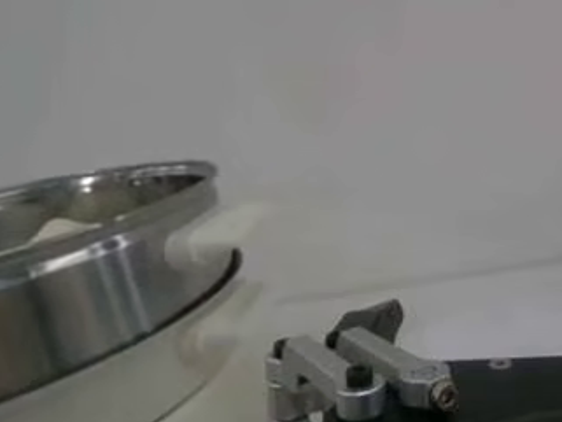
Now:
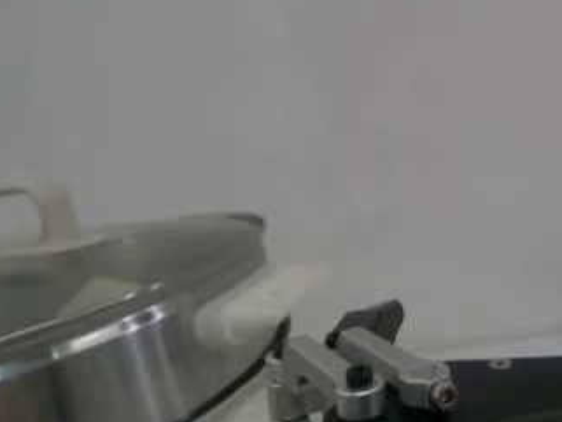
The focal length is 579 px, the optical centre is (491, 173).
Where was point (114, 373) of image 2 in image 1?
[87, 290]
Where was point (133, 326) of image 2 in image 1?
[102, 251]
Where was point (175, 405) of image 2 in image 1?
[141, 319]
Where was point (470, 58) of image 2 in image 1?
[397, 20]
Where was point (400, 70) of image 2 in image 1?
[330, 30]
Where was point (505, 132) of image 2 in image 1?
[429, 90]
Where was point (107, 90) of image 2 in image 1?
[32, 40]
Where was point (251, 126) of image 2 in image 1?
[184, 80]
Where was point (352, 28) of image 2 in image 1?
out of view
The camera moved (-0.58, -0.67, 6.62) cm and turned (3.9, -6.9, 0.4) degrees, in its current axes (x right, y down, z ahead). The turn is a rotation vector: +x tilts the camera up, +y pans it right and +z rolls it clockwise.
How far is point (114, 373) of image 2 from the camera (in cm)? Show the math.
In image 1: (87, 290)
Lens distortion: too large to triangulate
Depth by eye ~ 27.5 cm
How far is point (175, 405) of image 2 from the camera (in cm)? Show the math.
In image 1: (141, 319)
Lens distortion: small
Corrected for the turn = (141, 319) rotated by (-3.9, 6.9, -0.4) degrees = (226, 353)
Disparity in y = 353 - 405 = -52 px
Pixels from centre = 353 - 173 = 180 px
Depth = (focal length * move down - pixels from centre * move ahead) / disparity = (579 * (-0.67) - 180 * 6.62) / (-52) = (-387.93 - 1191.6) / (-52) = -1579.53 / (-52) = 30.4 cm
